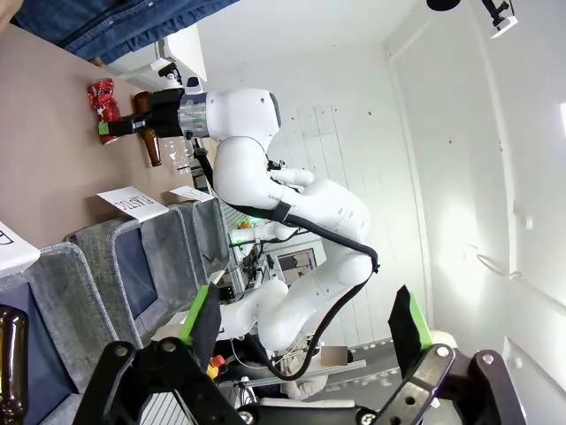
Looking at this photo, what's the depth of the surface at (482, 294) in feet? Use a full sentence. -> By my estimate, the surface at (482, 294) is 7.8ft from the camera.
Find the difference in distance from the camera, the surface at (263, 82) versus the surface at (509, 289). [feet] Use a full sentence. -> The depth of the surface at (263, 82) exceeds that of the surface at (509, 289) by 3.4ft.
distance camera the surface at (155, 176)
[feet] Use a full sentence. -> From where the picture was taken, the surface at (155, 176) is about 2.5ft away.
What's the distance between the surface at (155, 176) and the surface at (515, 260) in feet? Use a full sentence. -> The distance of the surface at (155, 176) from the surface at (515, 260) is about 7.4ft.
How far is it from the surface at (541, 267) over to the surface at (482, 294) in feet? Use a full sentence. -> The 3D distance between the surface at (541, 267) and the surface at (482, 294) comes to 2.8ft.
Distance of the surface at (515, 260) from the lens in feet? Use a full sentence. -> The z-distance from the camera to the surface at (515, 260) is 6.1ft.
How far off is the surface at (541, 267) from whoever took this picture in feet? Use a full sentence. -> The depth at the surface at (541, 267) is 5.2ft.
Determine whether the surface at (356, 96) is positioned at a distance of less than 7ft from the camera. -> no
